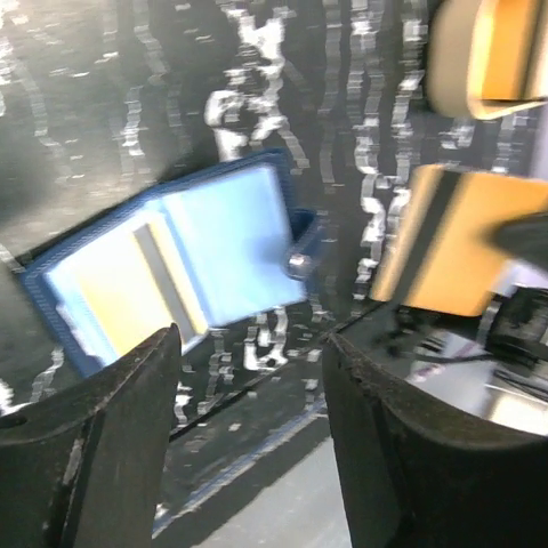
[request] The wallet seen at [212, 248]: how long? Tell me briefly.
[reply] Measured end to end, the wallet seen at [212, 248] is approximately 155 mm.
